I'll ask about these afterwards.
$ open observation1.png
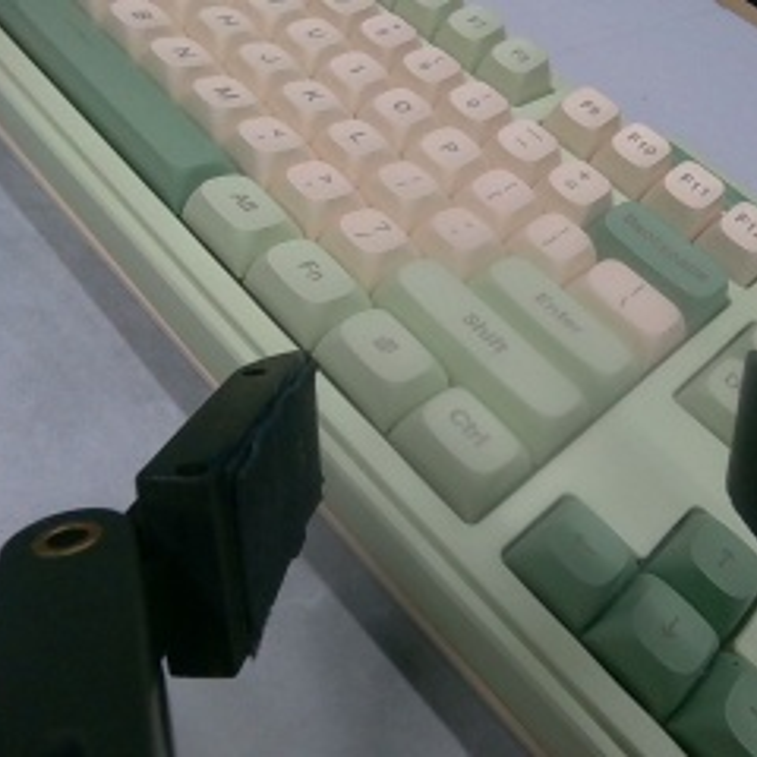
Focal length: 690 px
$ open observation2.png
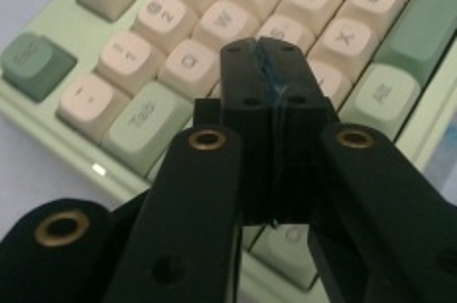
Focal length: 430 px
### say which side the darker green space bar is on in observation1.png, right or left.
left

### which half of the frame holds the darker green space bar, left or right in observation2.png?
right

